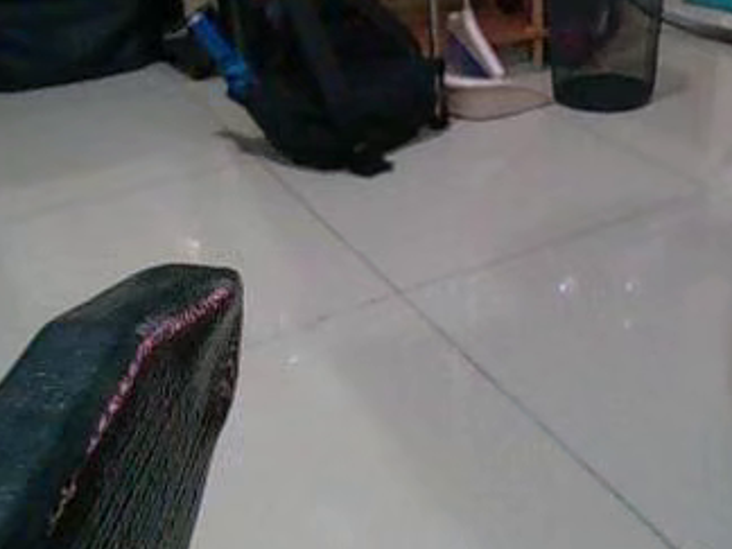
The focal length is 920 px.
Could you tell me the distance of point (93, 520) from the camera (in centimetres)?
6.9

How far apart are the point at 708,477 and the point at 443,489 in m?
0.26

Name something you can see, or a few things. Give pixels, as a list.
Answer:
- black backpack (330, 68)

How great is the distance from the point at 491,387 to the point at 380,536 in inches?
9.63

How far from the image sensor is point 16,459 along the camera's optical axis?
0.07m

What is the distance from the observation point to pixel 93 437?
69mm

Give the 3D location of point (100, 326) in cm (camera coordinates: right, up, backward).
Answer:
(-2.2, -0.4, -8.1)

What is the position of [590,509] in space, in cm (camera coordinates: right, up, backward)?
(21.3, -22.1, -87.1)

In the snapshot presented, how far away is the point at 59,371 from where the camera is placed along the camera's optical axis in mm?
75

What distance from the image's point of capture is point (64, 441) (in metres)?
0.07

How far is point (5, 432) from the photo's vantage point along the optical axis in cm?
6.9

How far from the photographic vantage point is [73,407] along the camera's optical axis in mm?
70

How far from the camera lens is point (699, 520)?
0.84 metres
